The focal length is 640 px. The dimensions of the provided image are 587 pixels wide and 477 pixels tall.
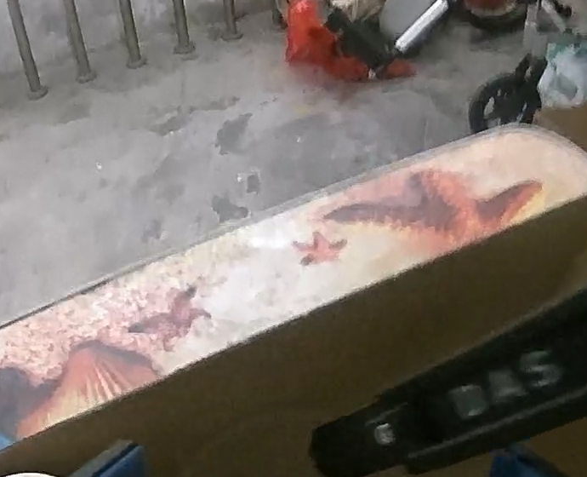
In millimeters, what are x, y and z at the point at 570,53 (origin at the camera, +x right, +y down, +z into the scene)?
(615, -428, 1282)

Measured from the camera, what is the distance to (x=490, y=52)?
1694 mm

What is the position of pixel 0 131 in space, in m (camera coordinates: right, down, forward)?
(-0.766, -0.291, 1.512)

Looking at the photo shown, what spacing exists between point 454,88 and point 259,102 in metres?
0.490

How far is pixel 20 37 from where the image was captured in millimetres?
1572

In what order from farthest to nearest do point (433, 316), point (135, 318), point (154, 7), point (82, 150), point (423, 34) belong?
point (154, 7)
point (82, 150)
point (423, 34)
point (135, 318)
point (433, 316)

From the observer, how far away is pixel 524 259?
0.771 ft

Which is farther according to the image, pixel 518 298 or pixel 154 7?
pixel 154 7

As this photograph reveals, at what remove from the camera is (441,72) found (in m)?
1.595

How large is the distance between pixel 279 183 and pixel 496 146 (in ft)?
2.795

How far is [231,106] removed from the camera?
1.492m

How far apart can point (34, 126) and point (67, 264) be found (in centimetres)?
58.6

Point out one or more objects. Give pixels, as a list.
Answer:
- brown cardboard box (313, 352)

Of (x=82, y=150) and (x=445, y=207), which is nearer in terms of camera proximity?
(x=445, y=207)

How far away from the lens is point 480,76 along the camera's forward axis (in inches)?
61.99

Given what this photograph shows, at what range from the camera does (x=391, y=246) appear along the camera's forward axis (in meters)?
0.345

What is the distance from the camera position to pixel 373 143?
1.342 metres

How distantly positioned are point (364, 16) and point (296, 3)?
0.183 m
